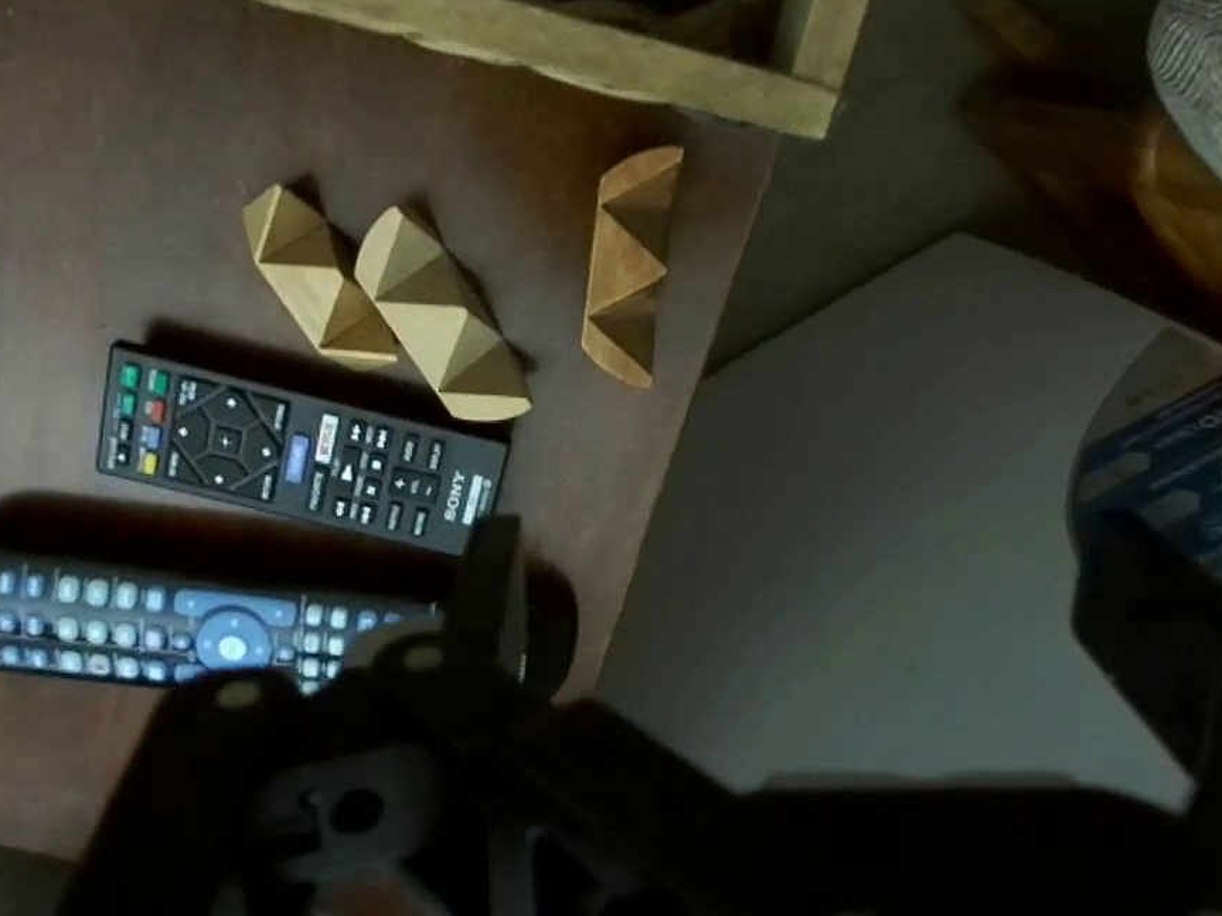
Within the camera frame, is the black remote at 230,439 situated up or down from the small remote at 54,613?

up

Would the small remote at 54,613 need to be nudged right or left to be horizontally centred in the image?

right

which way would the black remote at 230,439 have to go, left or right, to be in the middle of the frame horizontally?

right

